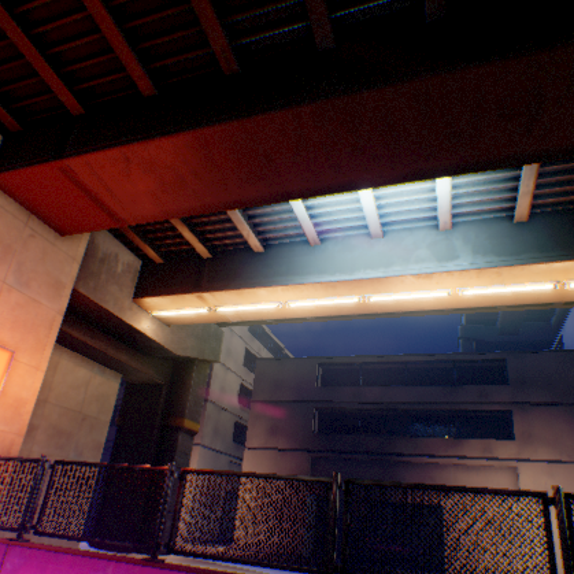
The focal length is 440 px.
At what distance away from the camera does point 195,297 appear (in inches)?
541

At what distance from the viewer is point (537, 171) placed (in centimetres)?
1008

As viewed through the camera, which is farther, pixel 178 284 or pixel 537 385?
pixel 537 385

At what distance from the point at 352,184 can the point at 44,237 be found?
296 inches

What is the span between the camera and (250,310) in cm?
1412

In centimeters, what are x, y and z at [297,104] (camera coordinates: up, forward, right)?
(287, 739, 18)

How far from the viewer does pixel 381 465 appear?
24161 mm

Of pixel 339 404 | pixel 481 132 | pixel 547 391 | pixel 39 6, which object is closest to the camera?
pixel 481 132

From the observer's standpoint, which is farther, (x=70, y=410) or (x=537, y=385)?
(x=537, y=385)

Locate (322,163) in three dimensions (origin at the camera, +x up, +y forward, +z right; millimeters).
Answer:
(2210, 8329, 663)

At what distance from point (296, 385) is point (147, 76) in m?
22.2

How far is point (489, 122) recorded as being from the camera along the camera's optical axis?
7200mm

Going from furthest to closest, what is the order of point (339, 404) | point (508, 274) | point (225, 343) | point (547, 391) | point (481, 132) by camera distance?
point (225, 343) → point (339, 404) → point (547, 391) → point (508, 274) → point (481, 132)

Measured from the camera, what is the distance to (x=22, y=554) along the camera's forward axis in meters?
5.91

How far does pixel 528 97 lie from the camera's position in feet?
22.2

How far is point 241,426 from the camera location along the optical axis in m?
35.2

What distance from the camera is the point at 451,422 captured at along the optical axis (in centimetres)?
2479

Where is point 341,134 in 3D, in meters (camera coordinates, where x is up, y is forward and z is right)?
(2.52, 7.72, 0.94)

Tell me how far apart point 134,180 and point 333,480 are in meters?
7.06

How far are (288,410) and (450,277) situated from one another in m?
18.6

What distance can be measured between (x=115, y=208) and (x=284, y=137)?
14.8 feet

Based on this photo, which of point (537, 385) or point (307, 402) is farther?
point (307, 402)

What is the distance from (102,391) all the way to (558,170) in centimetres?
1549
